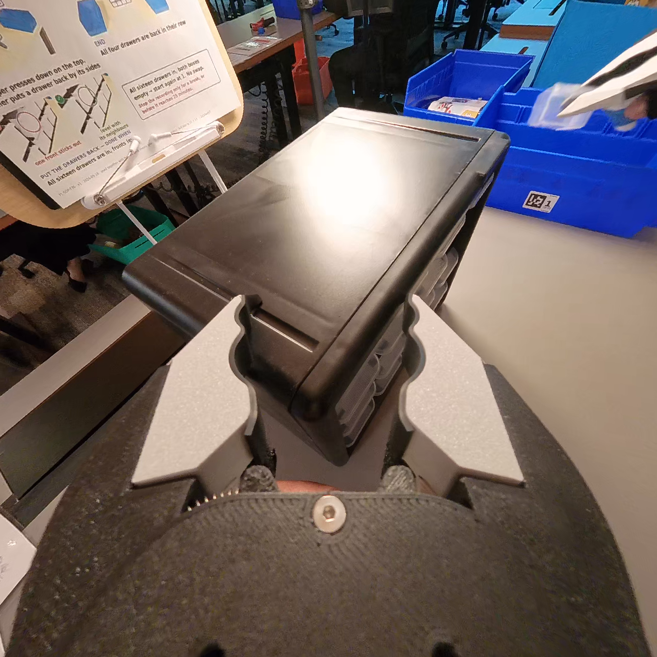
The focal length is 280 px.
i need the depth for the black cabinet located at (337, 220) 176 millimetres
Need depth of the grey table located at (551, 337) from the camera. 348 millimetres
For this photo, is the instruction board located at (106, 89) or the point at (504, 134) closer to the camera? the point at (504, 134)
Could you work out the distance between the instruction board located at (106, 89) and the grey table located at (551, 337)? 599 millimetres
